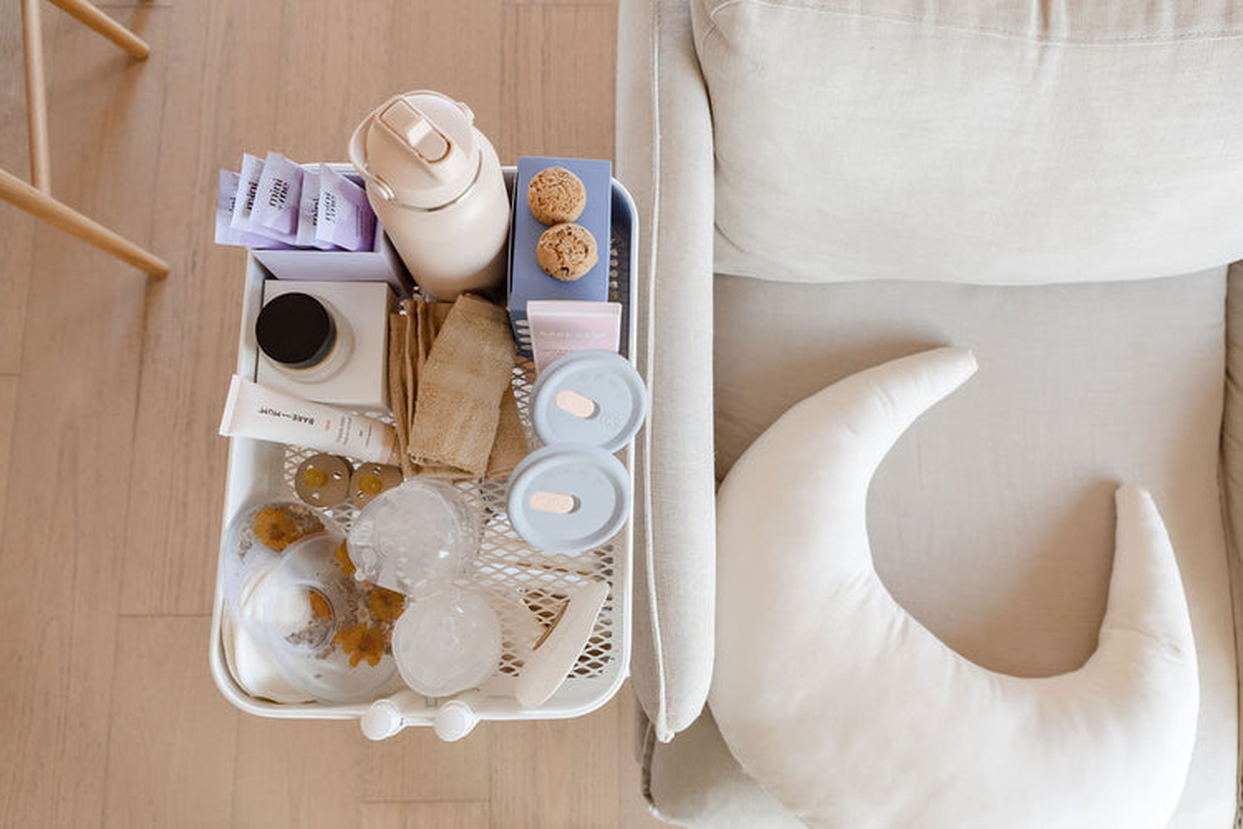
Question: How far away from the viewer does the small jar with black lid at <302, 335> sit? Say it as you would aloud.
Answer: Seventy-seven centimetres.

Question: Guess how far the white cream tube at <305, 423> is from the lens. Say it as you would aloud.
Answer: Seventy-eight centimetres.

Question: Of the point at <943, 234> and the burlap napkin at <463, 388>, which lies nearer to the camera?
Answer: The burlap napkin at <463, 388>.

